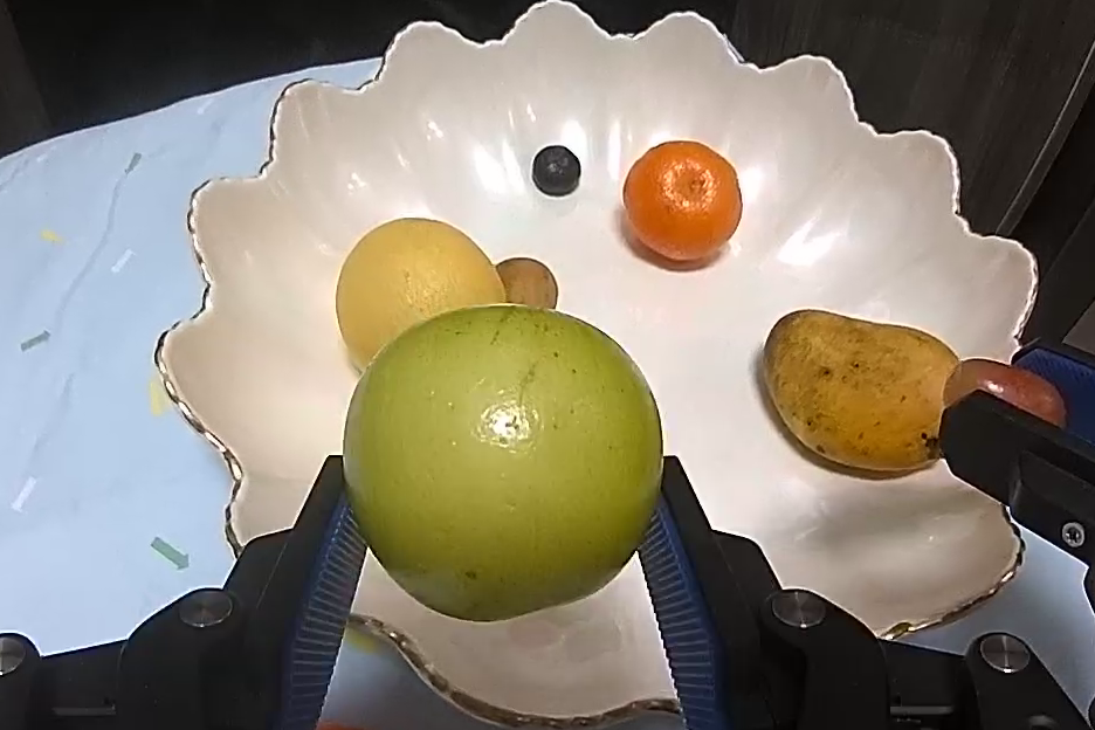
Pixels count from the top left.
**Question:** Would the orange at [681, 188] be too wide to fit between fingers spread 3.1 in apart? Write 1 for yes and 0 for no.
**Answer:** 0

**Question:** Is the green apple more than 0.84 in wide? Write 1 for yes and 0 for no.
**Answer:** 1

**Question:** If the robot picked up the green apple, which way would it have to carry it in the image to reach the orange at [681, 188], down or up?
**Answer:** up

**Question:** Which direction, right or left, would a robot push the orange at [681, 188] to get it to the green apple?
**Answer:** left

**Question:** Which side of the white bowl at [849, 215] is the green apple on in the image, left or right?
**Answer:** left

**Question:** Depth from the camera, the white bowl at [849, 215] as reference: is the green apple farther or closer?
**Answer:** closer

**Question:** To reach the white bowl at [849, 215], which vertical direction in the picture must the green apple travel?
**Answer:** up

